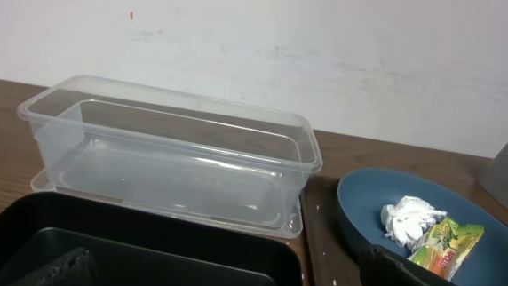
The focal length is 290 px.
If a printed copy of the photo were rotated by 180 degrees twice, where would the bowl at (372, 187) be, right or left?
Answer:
right
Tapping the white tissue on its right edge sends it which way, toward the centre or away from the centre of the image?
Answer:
toward the centre
